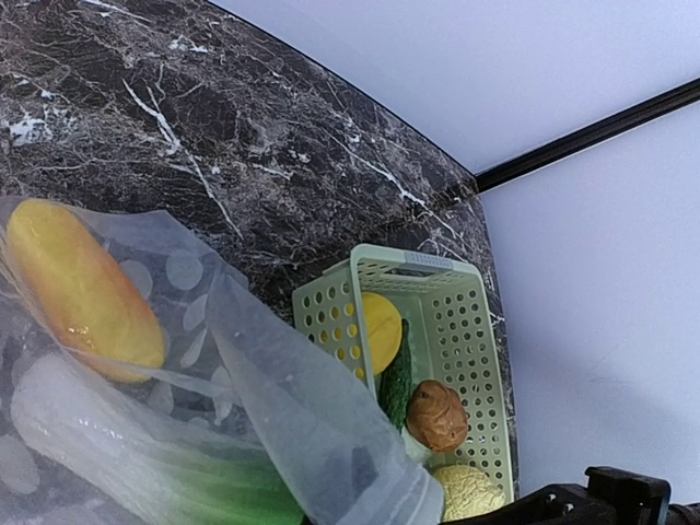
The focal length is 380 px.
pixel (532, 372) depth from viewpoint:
63.0 cm.
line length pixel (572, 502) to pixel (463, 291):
29.3 cm.
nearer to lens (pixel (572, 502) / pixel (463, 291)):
Pixel (572, 502).
